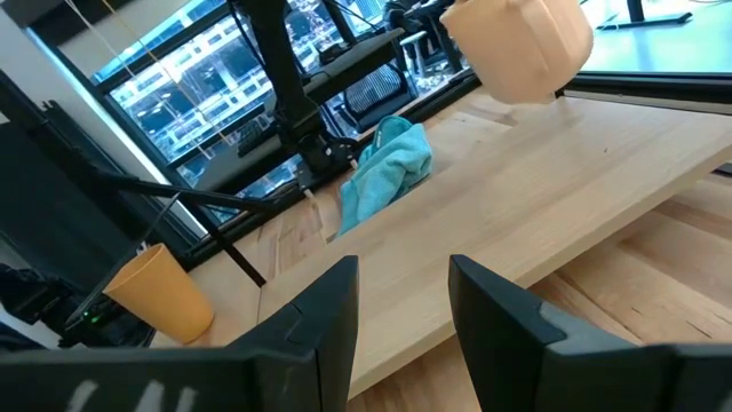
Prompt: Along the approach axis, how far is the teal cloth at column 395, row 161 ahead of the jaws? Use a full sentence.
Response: Measured along the approach axis, the fingertips are short of the teal cloth at column 395, row 161 by 38.8 cm.

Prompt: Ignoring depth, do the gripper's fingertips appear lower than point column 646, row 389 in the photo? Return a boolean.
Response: False.

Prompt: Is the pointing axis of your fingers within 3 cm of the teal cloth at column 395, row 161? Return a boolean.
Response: false

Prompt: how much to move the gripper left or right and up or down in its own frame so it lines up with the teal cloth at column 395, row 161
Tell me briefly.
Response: Shift 1.7 cm right and 6.3 cm down.

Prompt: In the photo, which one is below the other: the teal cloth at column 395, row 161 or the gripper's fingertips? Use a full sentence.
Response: In the photo, the gripper's fingertips are below the teal cloth at column 395, row 161.

